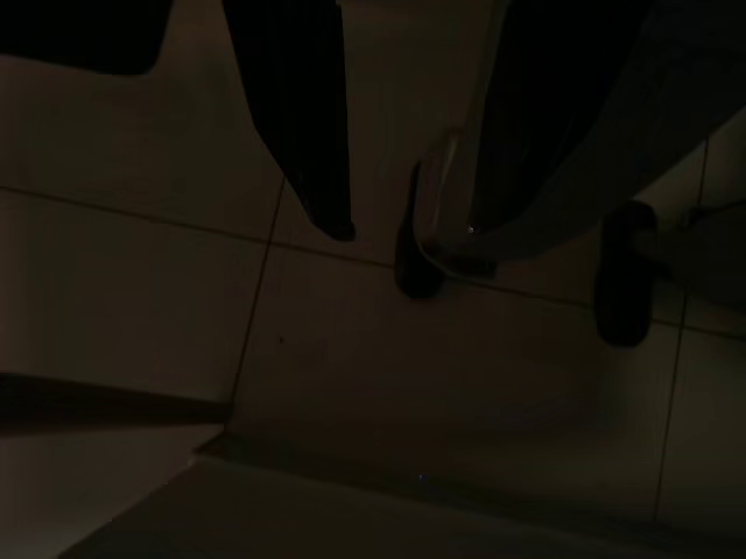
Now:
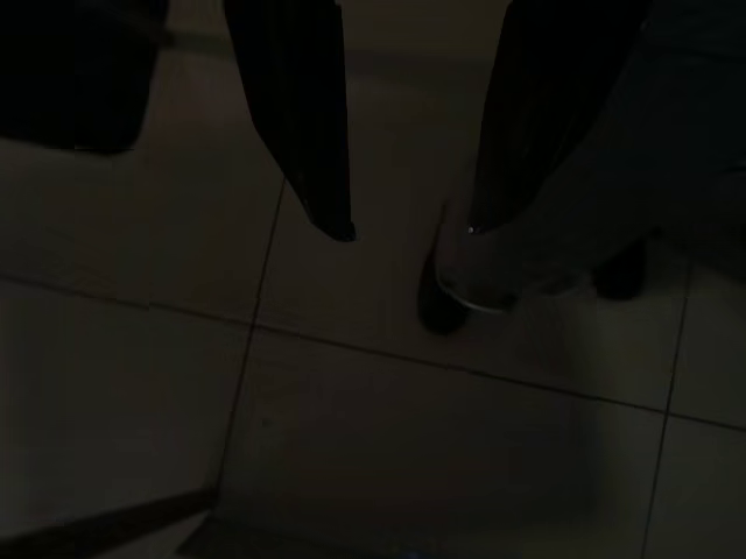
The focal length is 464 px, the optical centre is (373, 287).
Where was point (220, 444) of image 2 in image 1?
[232, 362]
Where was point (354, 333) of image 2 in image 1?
[372, 247]
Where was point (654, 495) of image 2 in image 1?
[672, 408]
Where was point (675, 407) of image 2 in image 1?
[690, 320]
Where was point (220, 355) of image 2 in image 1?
[234, 271]
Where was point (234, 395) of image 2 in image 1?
[247, 311]
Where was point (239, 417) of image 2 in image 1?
[252, 334]
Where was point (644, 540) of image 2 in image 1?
[663, 454]
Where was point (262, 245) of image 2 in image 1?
hidden
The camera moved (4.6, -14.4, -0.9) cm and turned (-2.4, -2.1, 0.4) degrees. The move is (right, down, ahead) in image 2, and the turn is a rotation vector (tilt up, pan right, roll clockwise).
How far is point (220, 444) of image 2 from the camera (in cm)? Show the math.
Match in image 1: (232, 362)
Lens distortion: small
Corrected for the turn = (232, 362) rotated by (2.4, 2.1, -0.4) degrees = (252, 342)
Parallax in y = 342 - 444 = -102 px
Pixels from centre = 342 - 287 = 55 px
Depth = (focal length * move down - pixels from centre * move ahead) / parallax = (464 * (-14.4) - 55 * (-0.9)) / (-102) = (-6681.6 - (-49.5)) / (-102) = -6632.1 / (-102) = 65.0 cm
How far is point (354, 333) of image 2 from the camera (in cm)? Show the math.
Match in image 1: (372, 247)
Lens distortion: small
Corrected for the turn = (372, 247) rotated by (2.4, 2.1, -0.4) degrees = (389, 227)
Parallax in y = 227 - 333 = -106 px
Pixels from centre = 227 - 287 = -60 px
Depth = (focal length * move down - pixels from centre * move ahead) / parallax = (464 * (-14.4) - (-60) * (-0.9)) / (-106) = (-6681.6 - 54) / (-106) = -6735.6 / (-106) = 63.5 cm
